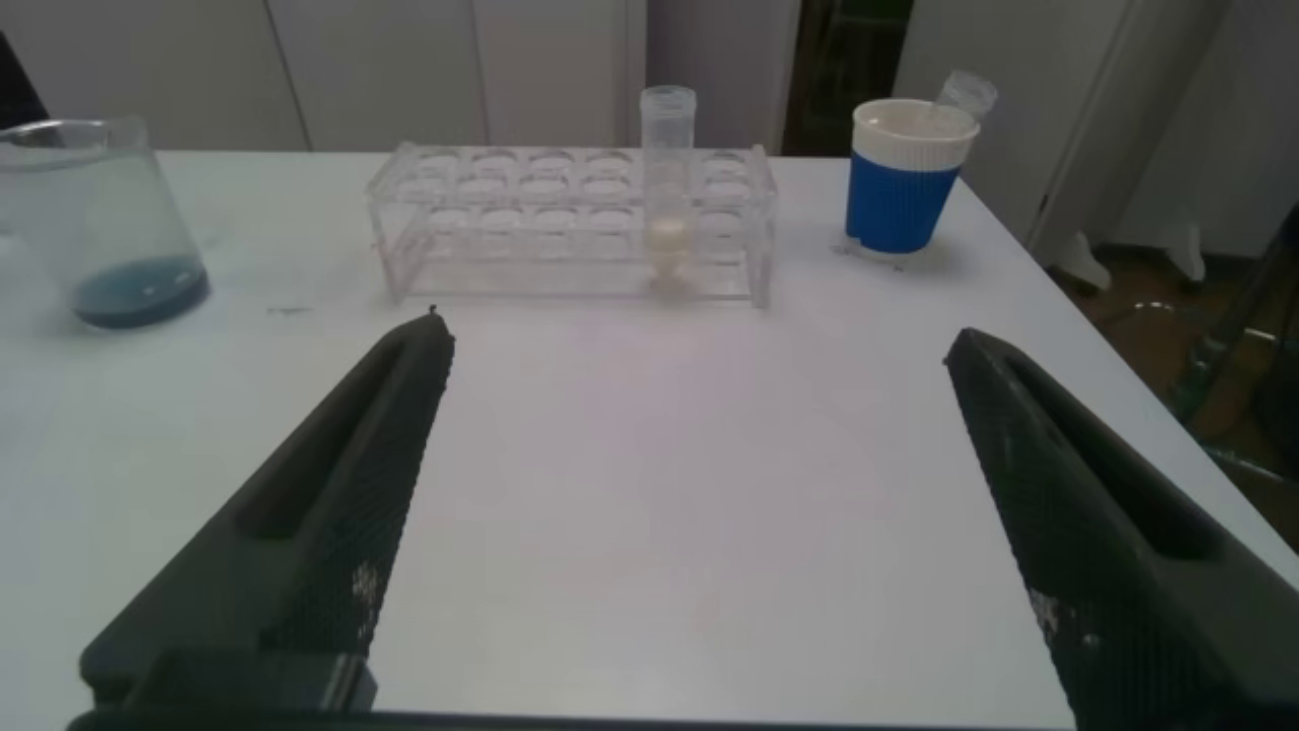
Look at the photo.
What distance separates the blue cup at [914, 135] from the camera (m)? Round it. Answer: around 0.43 m
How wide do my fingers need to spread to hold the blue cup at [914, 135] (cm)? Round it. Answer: around 6 cm
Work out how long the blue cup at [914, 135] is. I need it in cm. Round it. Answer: around 10 cm
